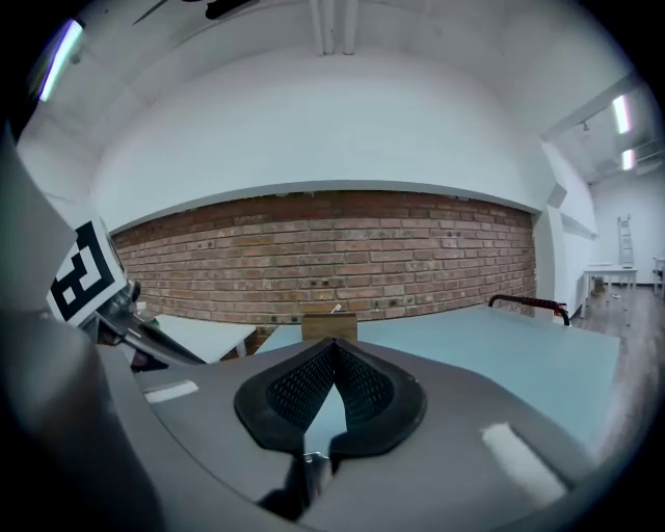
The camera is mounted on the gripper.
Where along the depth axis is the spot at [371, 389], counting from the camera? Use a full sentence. In this image, the depth of the spot at [371, 389] is roughly 6.8 cm.
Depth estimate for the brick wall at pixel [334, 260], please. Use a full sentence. By my estimate, the brick wall at pixel [334, 260] is 74.8 cm from the camera.
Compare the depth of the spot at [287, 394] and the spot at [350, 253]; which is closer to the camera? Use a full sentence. From the camera's viewpoint, the closer of the spot at [287, 394] and the spot at [350, 253] is the spot at [287, 394].
